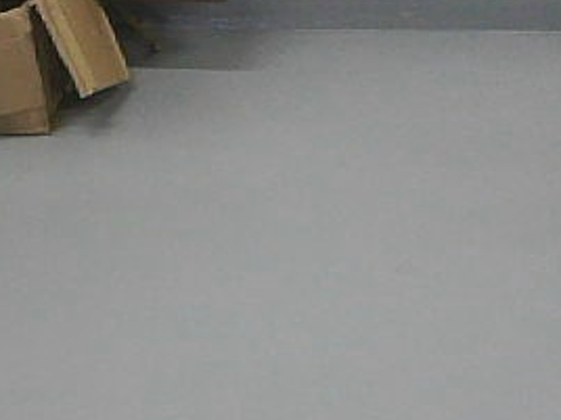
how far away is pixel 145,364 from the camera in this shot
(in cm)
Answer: Approximately 150.4 centimeters
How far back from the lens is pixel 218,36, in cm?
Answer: Approximately 253.1 centimeters
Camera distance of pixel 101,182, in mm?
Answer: Approximately 1942 millimeters
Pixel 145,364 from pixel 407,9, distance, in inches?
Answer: Approximately 53.7 inches
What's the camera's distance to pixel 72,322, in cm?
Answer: Approximately 158.3 centimeters
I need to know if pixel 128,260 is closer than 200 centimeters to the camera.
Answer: Yep
